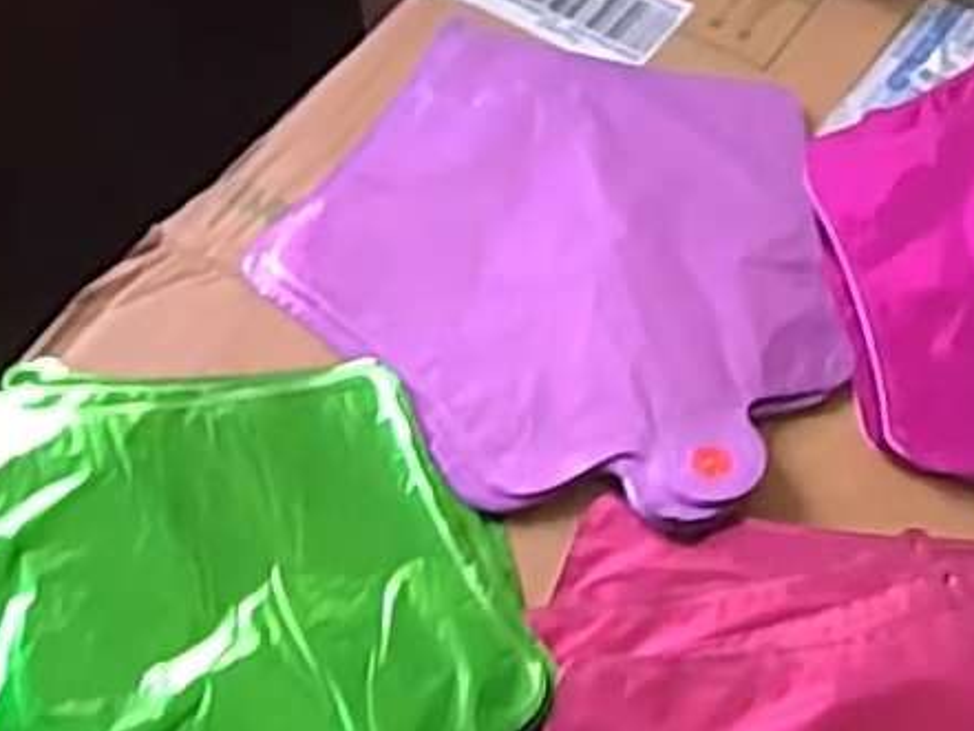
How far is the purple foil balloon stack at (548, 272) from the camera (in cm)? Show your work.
Edges: (436, 35), (838, 391)
Real span ≈ 22.3 cm
Span in the image = √((838 − 436)² + (391 − 35)²) = 537 px
Focal length ≈ 1310 px
Distance = focal length × real span ÷ span in the image = 1310 × 22.3 ÷ 537 = 54.4 cm
